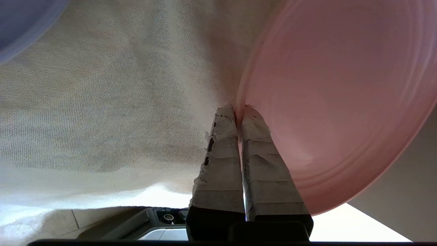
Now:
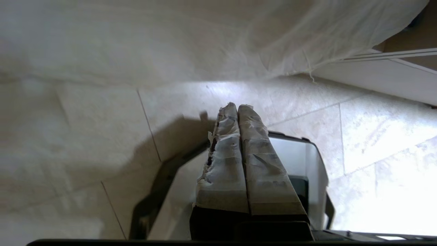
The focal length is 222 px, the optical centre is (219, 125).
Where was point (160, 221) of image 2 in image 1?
out of view
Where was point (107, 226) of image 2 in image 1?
out of view
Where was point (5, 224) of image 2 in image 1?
out of view
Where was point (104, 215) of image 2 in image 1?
out of view
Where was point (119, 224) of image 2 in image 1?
out of view
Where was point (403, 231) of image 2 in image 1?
out of view
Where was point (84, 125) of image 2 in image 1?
out of view
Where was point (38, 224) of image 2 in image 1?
out of view
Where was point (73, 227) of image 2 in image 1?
out of view
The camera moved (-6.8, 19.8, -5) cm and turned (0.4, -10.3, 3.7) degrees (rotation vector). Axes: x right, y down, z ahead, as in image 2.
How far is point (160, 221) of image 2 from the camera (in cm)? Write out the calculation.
In image 1: out of view, so can't triangulate
Estimated depth ≈ 50.2 cm
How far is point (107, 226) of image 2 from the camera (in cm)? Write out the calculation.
In image 1: out of view, so can't triangulate
Estimated depth ≈ 71.4 cm
